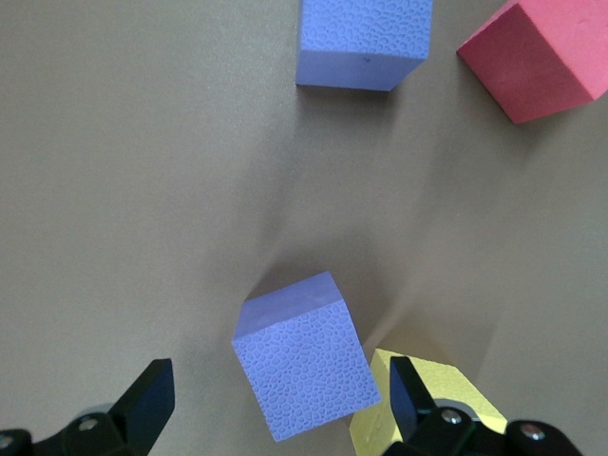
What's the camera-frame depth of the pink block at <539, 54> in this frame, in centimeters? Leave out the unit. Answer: 18.3
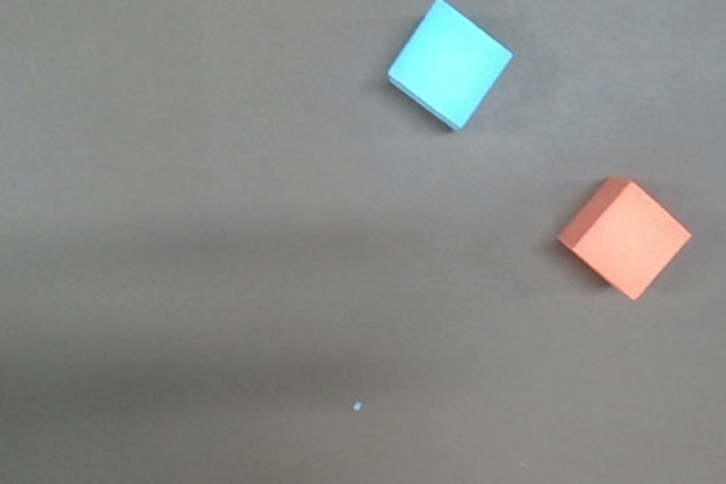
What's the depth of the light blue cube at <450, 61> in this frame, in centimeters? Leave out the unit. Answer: 48.1
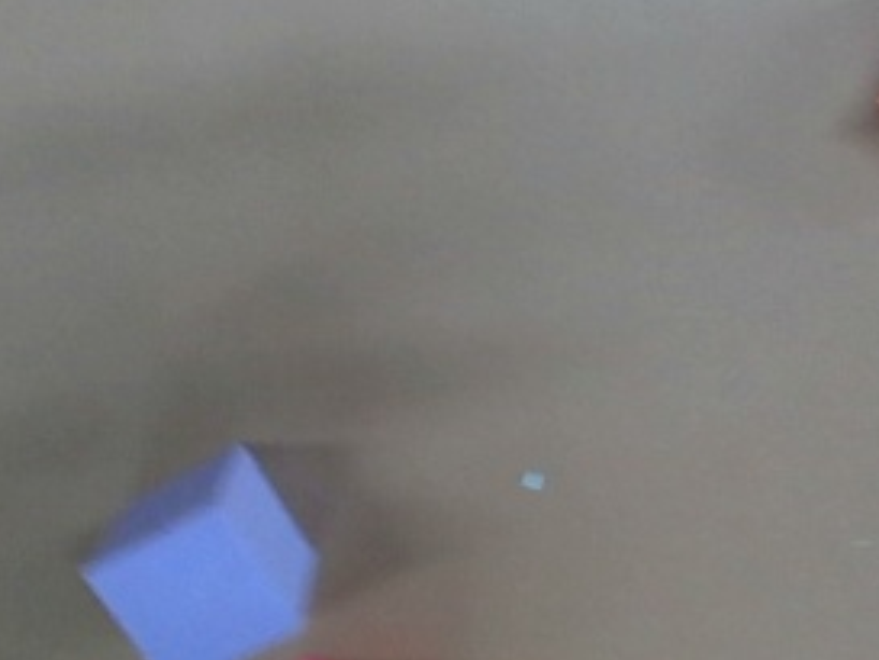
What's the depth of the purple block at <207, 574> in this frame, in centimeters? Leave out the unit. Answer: 47.1
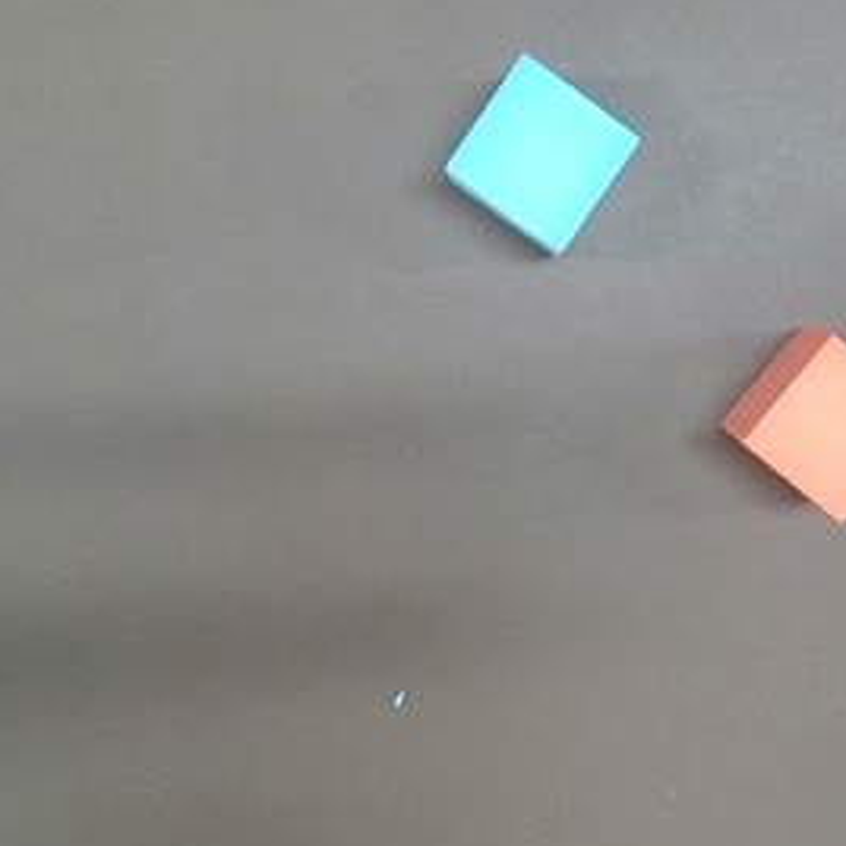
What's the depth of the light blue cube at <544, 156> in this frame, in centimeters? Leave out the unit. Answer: 51.2
